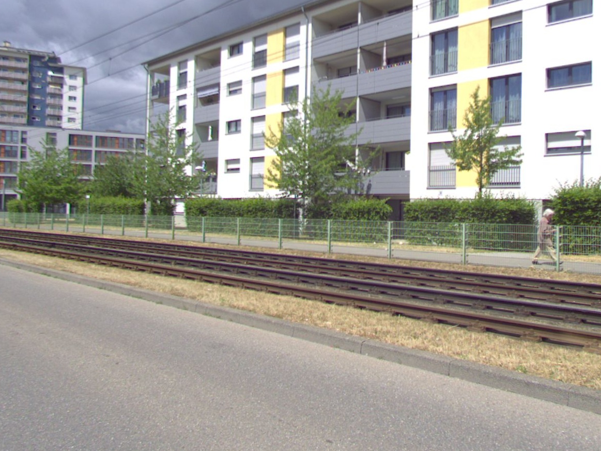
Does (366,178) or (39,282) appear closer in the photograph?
(39,282)

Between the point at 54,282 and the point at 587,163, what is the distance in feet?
62.0

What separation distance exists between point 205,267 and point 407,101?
1859cm

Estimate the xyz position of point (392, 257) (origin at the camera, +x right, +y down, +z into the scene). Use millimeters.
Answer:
(2741, 908, 15140)

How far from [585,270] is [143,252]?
14.8 metres

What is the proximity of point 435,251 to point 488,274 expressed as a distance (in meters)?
5.49

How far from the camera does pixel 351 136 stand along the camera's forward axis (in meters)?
25.4

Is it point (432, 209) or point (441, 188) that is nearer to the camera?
point (432, 209)

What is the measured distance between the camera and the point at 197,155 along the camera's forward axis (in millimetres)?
35853

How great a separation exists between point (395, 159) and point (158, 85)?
2491cm

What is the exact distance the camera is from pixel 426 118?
992 inches

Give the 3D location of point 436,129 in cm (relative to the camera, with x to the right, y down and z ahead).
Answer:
(680, -468, 2502)

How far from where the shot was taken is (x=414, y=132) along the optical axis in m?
25.7

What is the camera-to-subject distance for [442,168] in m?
24.8

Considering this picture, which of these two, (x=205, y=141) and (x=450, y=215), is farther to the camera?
(x=205, y=141)

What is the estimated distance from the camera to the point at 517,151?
1851cm

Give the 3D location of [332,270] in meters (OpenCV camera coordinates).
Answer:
(0.82, 1.08, 12.92)

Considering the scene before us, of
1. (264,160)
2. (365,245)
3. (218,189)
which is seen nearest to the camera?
(365,245)

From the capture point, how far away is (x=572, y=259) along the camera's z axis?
13.7 meters

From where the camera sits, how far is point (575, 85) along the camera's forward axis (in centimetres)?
1978

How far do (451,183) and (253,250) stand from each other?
35.6 ft

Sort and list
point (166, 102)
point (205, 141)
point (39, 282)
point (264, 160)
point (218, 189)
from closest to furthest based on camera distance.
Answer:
point (39, 282)
point (264, 160)
point (218, 189)
point (205, 141)
point (166, 102)

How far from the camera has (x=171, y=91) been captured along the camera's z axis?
4367 centimetres
